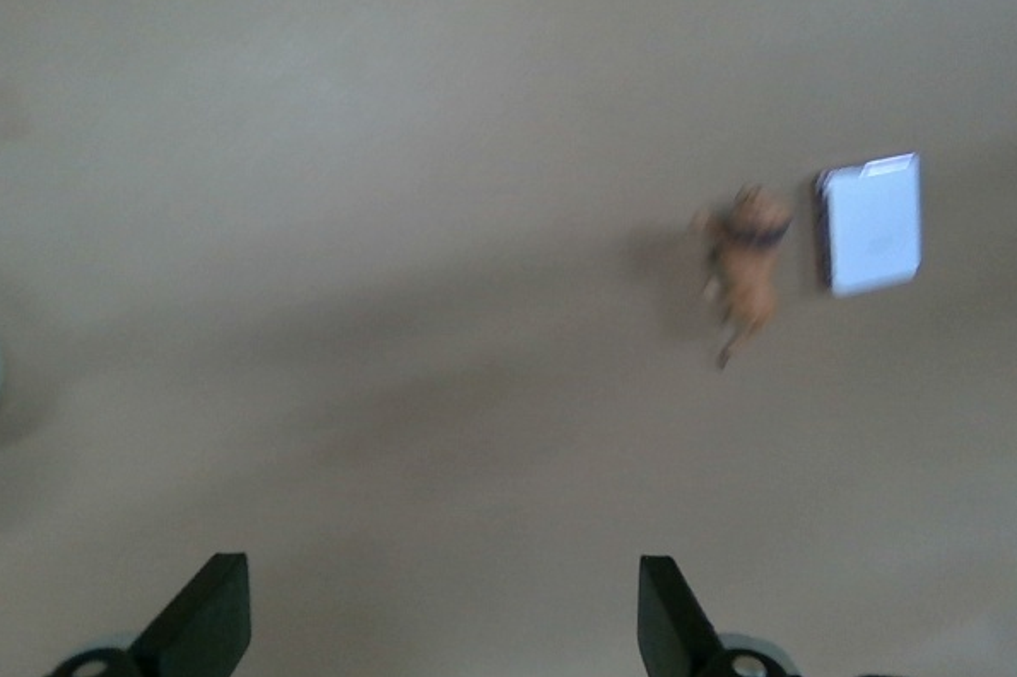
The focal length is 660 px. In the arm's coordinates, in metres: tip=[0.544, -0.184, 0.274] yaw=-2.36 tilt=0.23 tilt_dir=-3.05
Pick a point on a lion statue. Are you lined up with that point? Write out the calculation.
Lion statue: at (746, 269)
Spot straight below the gripper: (395, 321)
Gap right in the image: about 0.246 m
Gap up in the image: about 0.022 m
Image right, in the arm's axes = (cos(yaw), sin(yaw)) = (cos(-2.36), sin(-2.36)) = (-0.710, -0.704)
Image up, in the arm's axes = (-sin(yaw), cos(yaw)) = (0.704, -0.710)
Move = gap right * image right + gap up * image up = 0.246 * (-0.710, -0.704) + 0.022 * (0.704, -0.710) = (-0.159, -0.189) m
Goal = tip + move = (0.544, -0.184) + (-0.159, -0.189) = (0.385, -0.373) m
Distance to move = sqrt((-0.159)^2 + (-0.189)^2) = 0.247 m
Lined up (within 0.02 m)? 0.247 >= 0.02, so no
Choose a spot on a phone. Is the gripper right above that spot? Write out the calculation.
Phone: at (872, 224)
Spot straight below the gripper: (395, 321)
Gap right in the image: about 0.333 m
Gap up in the image: about 0.051 m
Image right, in the arm's axes = (cos(yaw), sin(yaw)) = (cos(-2.36), sin(-2.36)) = (-0.710, -0.704)
Image up, in the arm's axes = (-sin(yaw), cos(yaw)) = (0.704, -0.710)
Move = gap right * image right + gap up * image up = 0.333 * (-0.710, -0.704) + 0.051 * (0.704, -0.710) = (-0.201, -0.271) m
Goal = tip + move = (0.544, -0.184) + (-0.201, -0.271) = (0.343, -0.455) m
Distance to move = sqrt((-0.201)^2 + (-0.271)^2) = 0.337 m
Lined up (within 0.02 m)? 0.337 >= 0.02, so no
